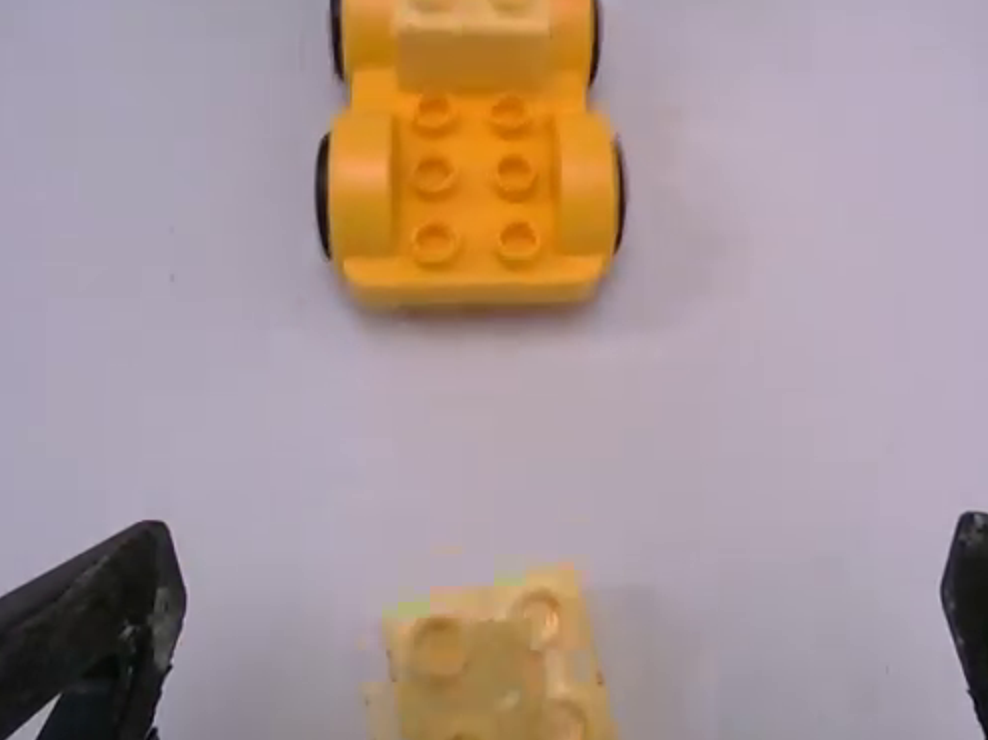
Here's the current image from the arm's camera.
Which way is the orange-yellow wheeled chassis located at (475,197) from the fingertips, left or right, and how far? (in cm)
1.8cm left.

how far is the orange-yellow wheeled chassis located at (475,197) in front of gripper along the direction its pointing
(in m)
0.080m.

